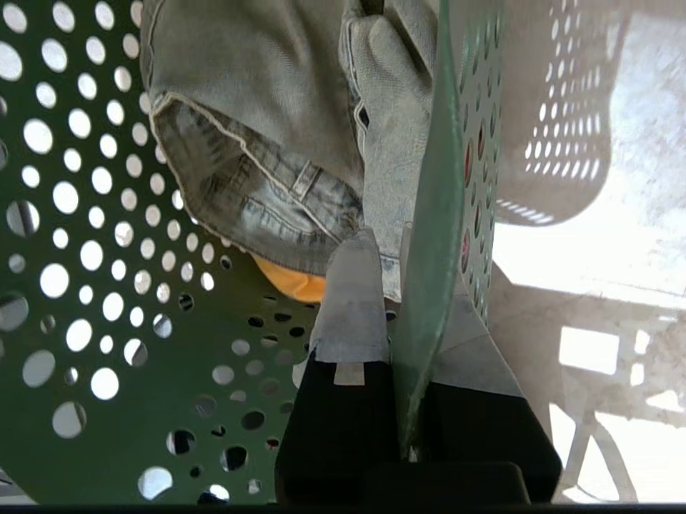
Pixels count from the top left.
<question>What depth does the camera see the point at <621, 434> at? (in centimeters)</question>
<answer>61.4 cm</answer>
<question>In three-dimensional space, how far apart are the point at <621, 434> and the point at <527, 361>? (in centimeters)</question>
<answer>15.6 cm</answer>
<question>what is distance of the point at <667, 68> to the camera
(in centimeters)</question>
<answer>44.3 cm</answer>
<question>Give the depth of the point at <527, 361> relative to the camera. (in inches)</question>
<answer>25.0 in</answer>
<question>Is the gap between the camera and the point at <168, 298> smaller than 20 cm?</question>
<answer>no</answer>
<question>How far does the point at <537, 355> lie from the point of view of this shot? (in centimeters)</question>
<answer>62.7 cm</answer>
